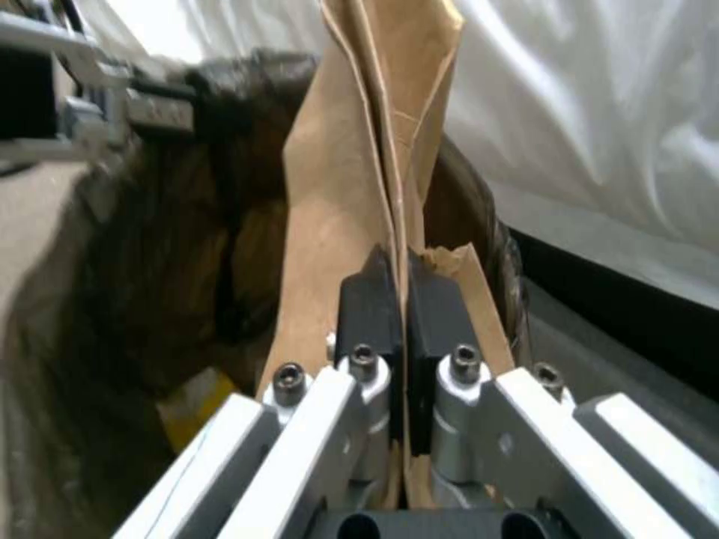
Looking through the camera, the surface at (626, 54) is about 28.9cm away.
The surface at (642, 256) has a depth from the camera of 35.0cm.
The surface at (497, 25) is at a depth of 35.1cm.
